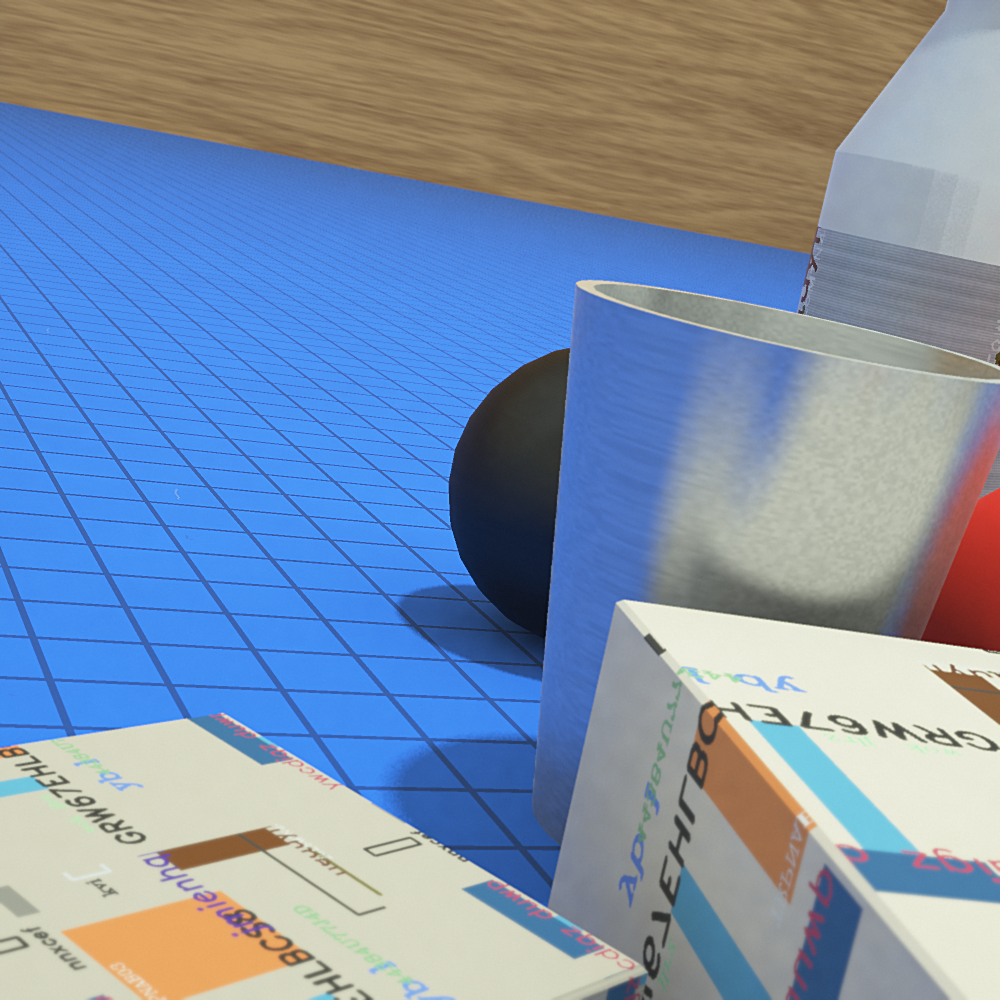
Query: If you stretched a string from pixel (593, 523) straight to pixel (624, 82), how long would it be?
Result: Looks like 10.2 feet.
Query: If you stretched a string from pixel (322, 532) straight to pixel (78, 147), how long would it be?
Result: Looks like 5.4 feet.
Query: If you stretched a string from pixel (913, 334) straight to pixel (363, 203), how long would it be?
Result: Looks like 5.6 feet.
